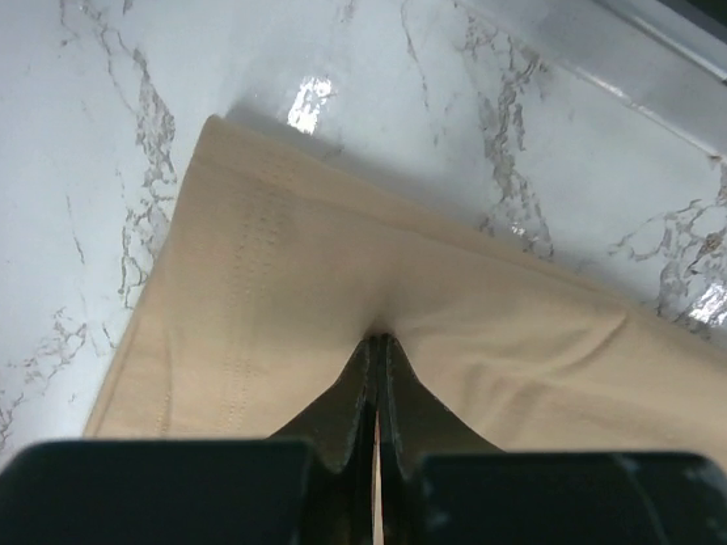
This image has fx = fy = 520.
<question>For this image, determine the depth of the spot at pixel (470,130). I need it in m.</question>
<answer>The camera is 0.133 metres from the spot at pixel (470,130).</answer>
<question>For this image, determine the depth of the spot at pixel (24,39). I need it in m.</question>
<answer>The camera is 0.138 metres from the spot at pixel (24,39).</answer>
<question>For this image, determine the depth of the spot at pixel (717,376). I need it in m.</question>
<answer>The camera is 0.144 metres from the spot at pixel (717,376).</answer>
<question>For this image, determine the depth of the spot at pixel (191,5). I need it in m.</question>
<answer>The camera is 0.130 metres from the spot at pixel (191,5).</answer>
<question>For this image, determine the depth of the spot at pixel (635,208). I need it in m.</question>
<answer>The camera is 0.135 metres from the spot at pixel (635,208).</answer>
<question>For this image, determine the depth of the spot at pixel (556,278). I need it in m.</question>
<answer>The camera is 0.140 metres from the spot at pixel (556,278).</answer>
